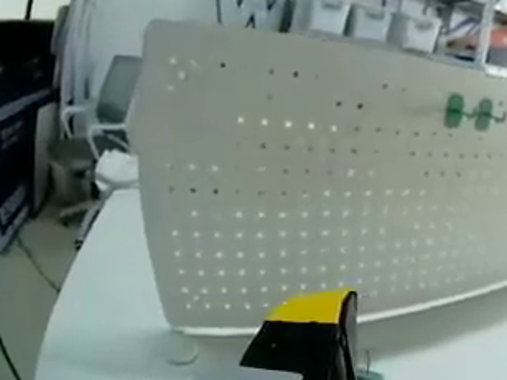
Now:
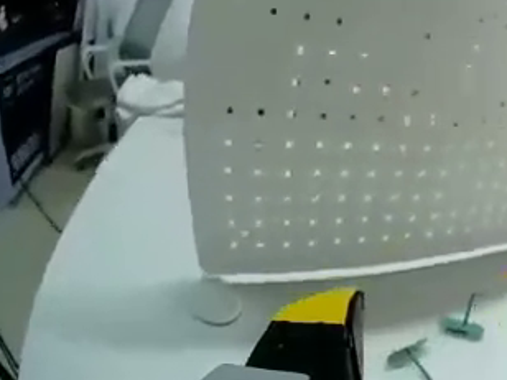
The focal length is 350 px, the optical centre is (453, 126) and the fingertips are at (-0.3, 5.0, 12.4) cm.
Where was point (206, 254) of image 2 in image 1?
[172, 310]
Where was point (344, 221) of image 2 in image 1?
[290, 273]
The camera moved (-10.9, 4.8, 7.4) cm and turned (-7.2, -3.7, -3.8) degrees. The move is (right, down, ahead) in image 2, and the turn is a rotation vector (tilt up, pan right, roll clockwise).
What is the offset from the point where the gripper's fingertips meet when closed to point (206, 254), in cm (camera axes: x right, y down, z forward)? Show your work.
In image 1: (172, 310)
Lens distortion: too large to triangulate
Estimated depth: about 24.8 cm
Right of the camera: about -22.8 cm
Down from the camera: about 11.8 cm
Offset = (right, down, depth) - fingertips = (-22.8, 11.8, 24.8) - (-0.3, 5.0, 12.4) = (-22.5, 6.8, 12.4) cm
Between the fingers? no
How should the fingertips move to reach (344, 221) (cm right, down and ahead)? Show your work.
In image 1: (290, 273)
Lens distortion: too large to triangulate
Estimated depth: about 31.5 cm
Right of the camera: about -10.4 cm
Down from the camera: about 9.0 cm
Offset = (right, down, depth) - fingertips = (-10.4, 9.0, 31.5) - (-0.3, 5.0, 12.4) = (-10.1, 4.0, 19.1) cm
Between the fingers? no
